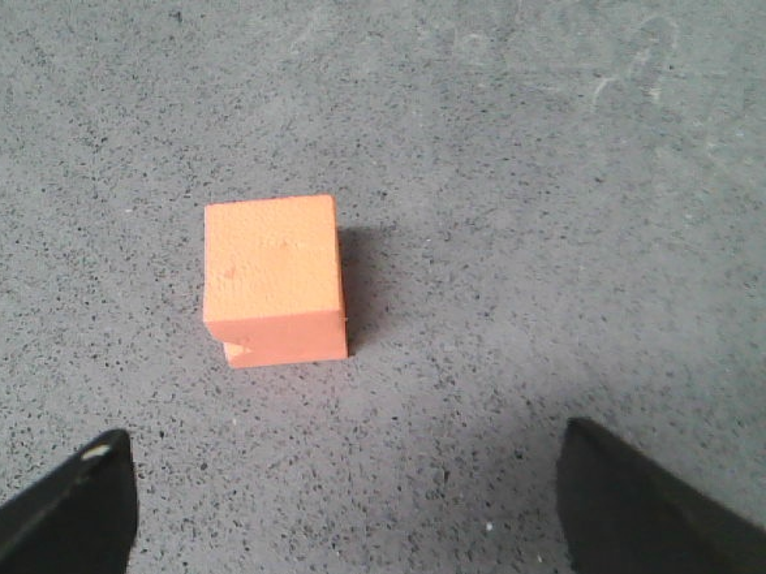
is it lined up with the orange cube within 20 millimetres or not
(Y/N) N
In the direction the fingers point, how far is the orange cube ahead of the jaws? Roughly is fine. 165 millimetres
